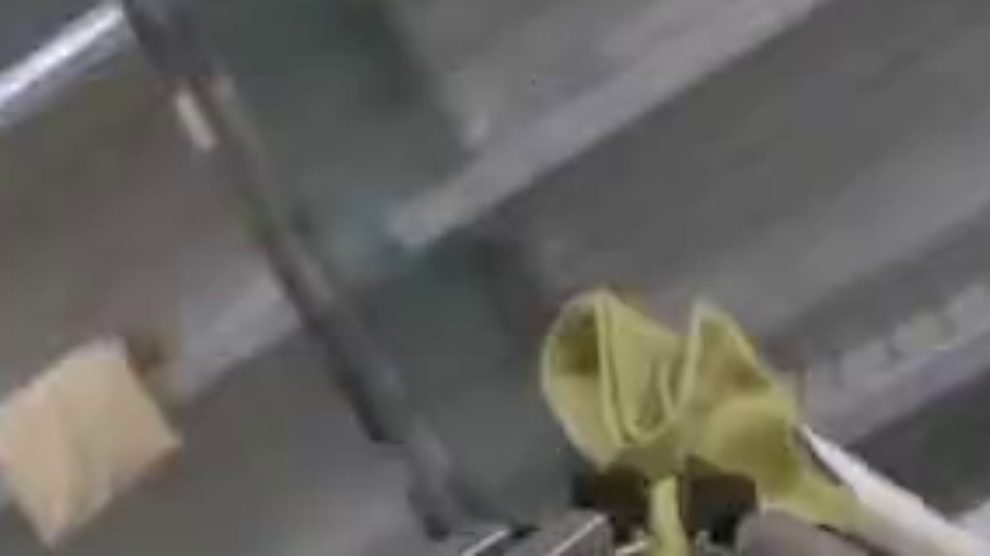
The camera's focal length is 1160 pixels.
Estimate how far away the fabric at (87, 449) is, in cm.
121.8
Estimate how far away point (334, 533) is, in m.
1.52
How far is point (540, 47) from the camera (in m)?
1.44
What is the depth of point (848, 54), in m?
1.35
